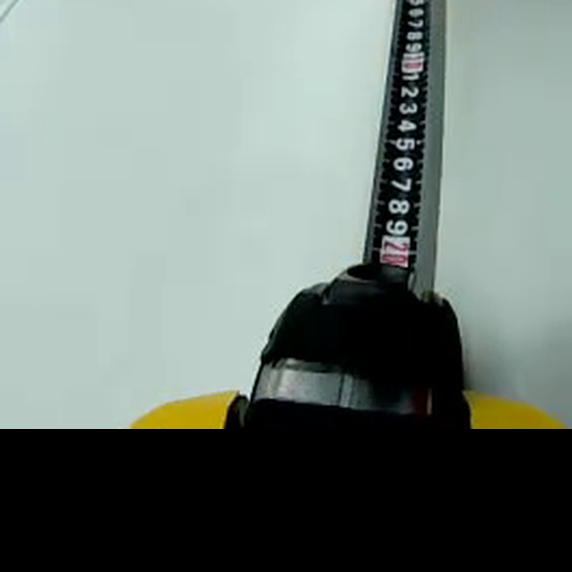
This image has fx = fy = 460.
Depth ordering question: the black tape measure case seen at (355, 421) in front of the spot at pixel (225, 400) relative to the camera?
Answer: yes
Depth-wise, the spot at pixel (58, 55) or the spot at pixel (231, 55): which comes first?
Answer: the spot at pixel (231, 55)
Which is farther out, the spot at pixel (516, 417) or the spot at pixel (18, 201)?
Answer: the spot at pixel (18, 201)
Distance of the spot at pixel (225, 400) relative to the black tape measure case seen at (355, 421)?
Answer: 4.0 centimeters
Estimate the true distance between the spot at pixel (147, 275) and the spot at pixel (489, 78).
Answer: 19.7 centimeters
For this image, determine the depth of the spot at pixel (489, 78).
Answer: 21.4 centimeters
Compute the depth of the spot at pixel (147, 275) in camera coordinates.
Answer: 20.8 centimeters
